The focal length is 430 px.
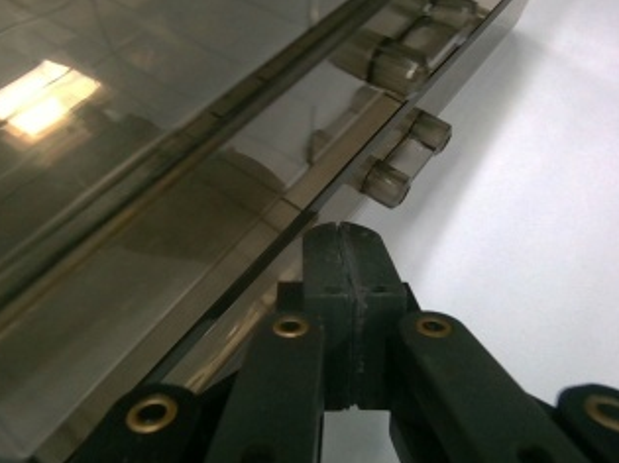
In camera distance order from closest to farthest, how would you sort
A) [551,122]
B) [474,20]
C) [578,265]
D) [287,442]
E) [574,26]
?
[287,442], [474,20], [578,265], [551,122], [574,26]

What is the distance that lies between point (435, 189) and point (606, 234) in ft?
0.184

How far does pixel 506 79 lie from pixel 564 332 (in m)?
0.105

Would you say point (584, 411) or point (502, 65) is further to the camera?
point (502, 65)

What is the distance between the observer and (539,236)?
0.137 m

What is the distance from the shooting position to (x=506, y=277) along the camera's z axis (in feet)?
0.422

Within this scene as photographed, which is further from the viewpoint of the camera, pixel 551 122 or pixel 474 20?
pixel 551 122

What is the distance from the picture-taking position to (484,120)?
162 millimetres

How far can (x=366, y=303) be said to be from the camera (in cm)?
7.2

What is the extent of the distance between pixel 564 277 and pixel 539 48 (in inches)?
4.43

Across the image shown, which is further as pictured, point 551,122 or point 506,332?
point 551,122

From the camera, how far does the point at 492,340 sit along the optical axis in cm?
11.8

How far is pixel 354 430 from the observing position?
9.9cm

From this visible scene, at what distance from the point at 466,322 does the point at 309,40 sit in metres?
0.088

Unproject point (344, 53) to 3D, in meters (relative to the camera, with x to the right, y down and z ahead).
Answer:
(0.007, -0.034, 0.082)

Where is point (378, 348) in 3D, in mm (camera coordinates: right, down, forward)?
(12, 20, 72)

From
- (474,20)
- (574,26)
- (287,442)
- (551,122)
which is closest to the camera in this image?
(287,442)

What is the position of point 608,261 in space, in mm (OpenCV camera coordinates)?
(93, 9, 134)

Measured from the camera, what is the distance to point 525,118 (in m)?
0.164

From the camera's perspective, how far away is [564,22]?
0.652 ft

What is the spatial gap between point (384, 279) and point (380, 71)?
0.147 feet

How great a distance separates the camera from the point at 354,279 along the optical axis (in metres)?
0.077

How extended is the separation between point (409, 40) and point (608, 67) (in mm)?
138
